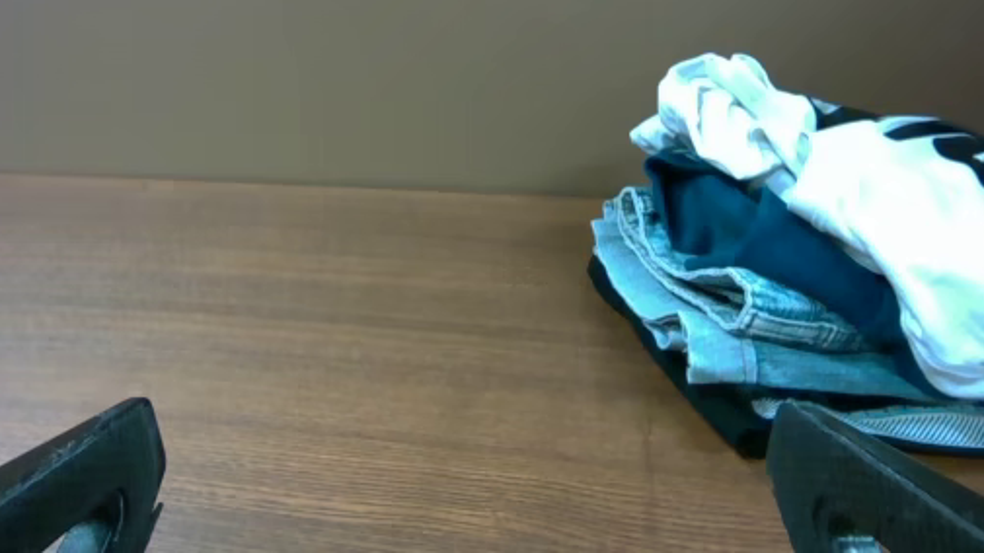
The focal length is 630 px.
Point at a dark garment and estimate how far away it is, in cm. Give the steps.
Position in the image: (729, 222)
Endpoints: (652, 192), (899, 313)
Span in pixels = sqrt((899 - 652)^2 + (313 - 192)^2) = 275 px
True span: about 15.4 cm
Depth = focal length * true span / span in pixels = 630 * 15.4 / 275 = 35.3 cm
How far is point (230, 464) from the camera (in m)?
0.328
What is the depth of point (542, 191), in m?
0.642
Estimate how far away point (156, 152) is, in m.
0.662
